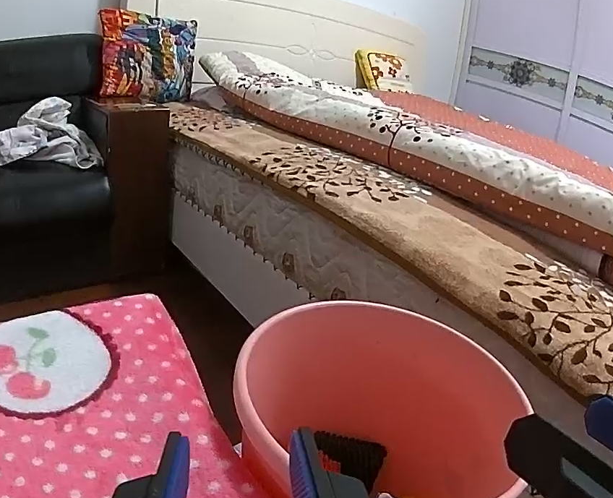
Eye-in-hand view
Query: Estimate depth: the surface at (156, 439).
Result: 241 millimetres
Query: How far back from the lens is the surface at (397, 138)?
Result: 938 millimetres
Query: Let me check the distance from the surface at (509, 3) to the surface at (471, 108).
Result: 853 millimetres
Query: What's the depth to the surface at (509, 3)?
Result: 2494 millimetres
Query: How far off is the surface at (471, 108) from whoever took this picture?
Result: 2928 millimetres
